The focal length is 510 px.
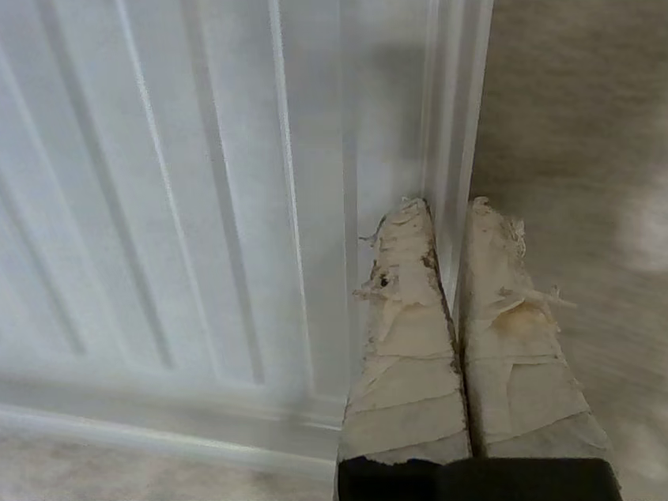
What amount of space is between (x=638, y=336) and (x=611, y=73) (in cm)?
7.4

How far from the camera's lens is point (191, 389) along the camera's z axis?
0.717ft

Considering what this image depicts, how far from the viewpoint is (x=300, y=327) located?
0.183m

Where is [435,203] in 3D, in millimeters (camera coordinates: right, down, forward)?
(27, -12, 133)

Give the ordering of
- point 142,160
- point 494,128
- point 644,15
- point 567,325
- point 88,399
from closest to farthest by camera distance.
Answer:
point 644,15 < point 494,128 < point 567,325 < point 142,160 < point 88,399

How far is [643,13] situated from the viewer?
3.57 inches

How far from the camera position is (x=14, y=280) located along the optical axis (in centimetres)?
20.6

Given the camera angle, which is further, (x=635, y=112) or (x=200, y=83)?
(x=200, y=83)

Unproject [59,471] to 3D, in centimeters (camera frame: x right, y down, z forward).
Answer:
(-12.7, 10.4, 25.7)

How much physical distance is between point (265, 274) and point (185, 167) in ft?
0.137

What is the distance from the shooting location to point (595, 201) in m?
0.113

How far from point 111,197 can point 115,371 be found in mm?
87

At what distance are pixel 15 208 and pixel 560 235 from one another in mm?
175

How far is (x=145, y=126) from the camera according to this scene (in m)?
0.154

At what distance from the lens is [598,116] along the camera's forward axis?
103 mm

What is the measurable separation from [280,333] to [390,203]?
0.070 meters

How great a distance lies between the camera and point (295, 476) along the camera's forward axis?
213mm

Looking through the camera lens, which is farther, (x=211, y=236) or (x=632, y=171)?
(x=211, y=236)

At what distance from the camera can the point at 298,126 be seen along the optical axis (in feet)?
0.459

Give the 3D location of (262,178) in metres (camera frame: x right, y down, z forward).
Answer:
(-0.021, -0.021, 0.154)

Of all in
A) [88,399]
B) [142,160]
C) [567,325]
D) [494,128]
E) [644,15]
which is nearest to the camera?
[644,15]

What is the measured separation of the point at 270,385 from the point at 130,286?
2.49 inches

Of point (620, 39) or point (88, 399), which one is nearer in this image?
point (620, 39)
